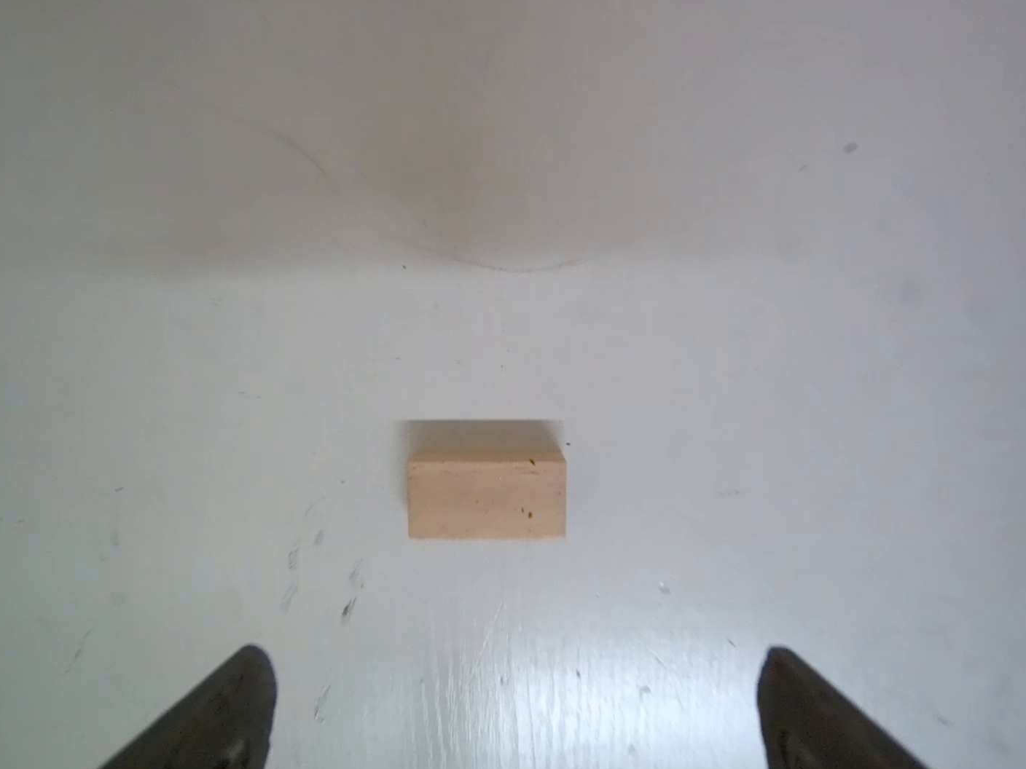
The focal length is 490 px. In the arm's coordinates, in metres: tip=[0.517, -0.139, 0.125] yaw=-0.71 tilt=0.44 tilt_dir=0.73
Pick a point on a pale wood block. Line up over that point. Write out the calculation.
Pale wood block: pixel (476, 495)
Going straight down, the gripper lands at: (502, 537)
Error right in the picture: about -0.009 m
Error up in the picture: about 0.015 m
Picture right, in the arm's axes = (cos(yaw), sin(yaw)) = (cos(-0.71), sin(-0.71)) = (0.758, -0.652)
Picture up, in the arm's axes = (-sin(yaw), cos(yaw)) = (0.652, 0.758)
Move = error right * picture right + error up * picture up = -0.009 * (0.758, -0.652) + 0.015 * (0.652, 0.758) = (0.003, 0.017) m
Target = tip + move = (0.517, -0.139) + (0.003, 0.017) = (0.520, -0.122) m
Distance to move = sqrt(0.003^2 + 0.017^2) = 0.017 m
Lined up to begin with (within 0.02 m)? 0.017 < 0.02, so yes
